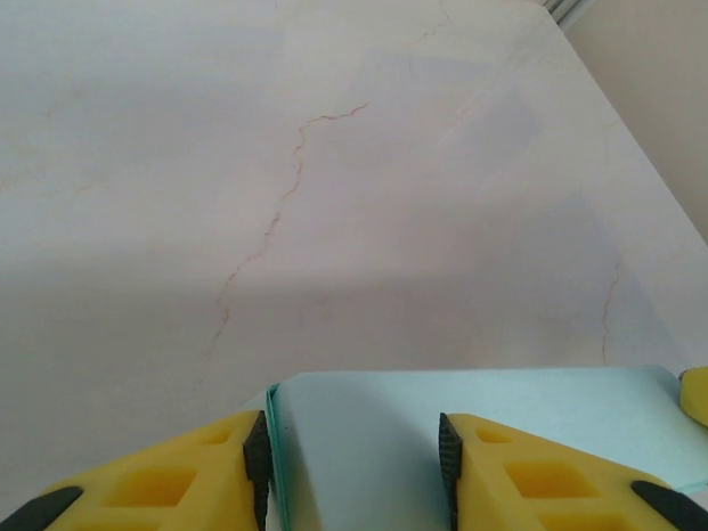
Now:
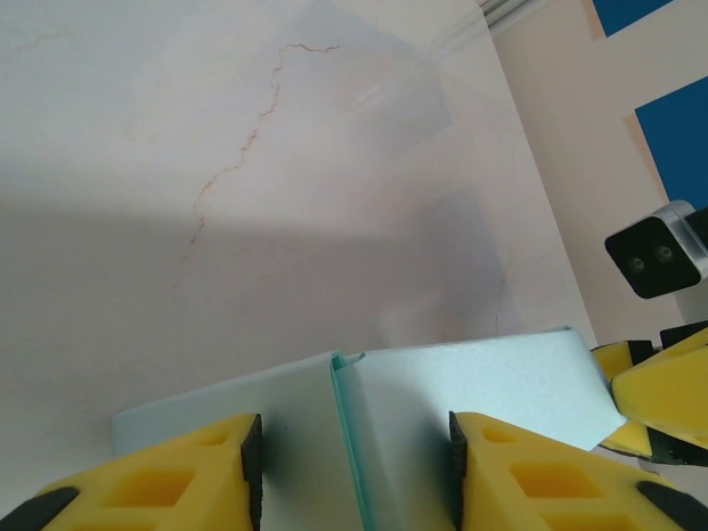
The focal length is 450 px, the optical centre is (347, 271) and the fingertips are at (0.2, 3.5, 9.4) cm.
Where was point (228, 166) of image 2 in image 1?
[251, 255]
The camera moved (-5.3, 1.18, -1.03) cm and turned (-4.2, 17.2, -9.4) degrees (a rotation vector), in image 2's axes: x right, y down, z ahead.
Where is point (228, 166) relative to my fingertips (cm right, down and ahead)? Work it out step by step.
In image 1: (251, 255)
Lens distortion: small
With the camera's turn undone = (251, 255) rotated by (4.2, -17.2, 9.4) degrees = (102, 188)
Disparity in x = 102 - 228 = -126 px
Pixels from centre = 102 - 347 = -245 px
Depth = (focal length * move right - pixels from centre * move ahead) / disparity = (450 * (-5.3) - (-245) * (-1.03)) / (-126) = (-2385 - 252.35) / (-126) = -2637.35 / (-126) = 20.9 cm
Right of the camera = (x - centre x) * depth / focal length = (228 - 347) * 20.9 / 450 = -5.5 cm
Down from the camera = (y - centre y) * depth / focal length = (166 - 271) * 20.9 / 450 = -4.9 cm
From the fingertips = (right, down, depth) - fingertips = (-5.5, -4.9, 20.9) - (0.2, 3.5, 9.4) = (-5.7, -8.4, 11.5) cm
Between the fingers? no
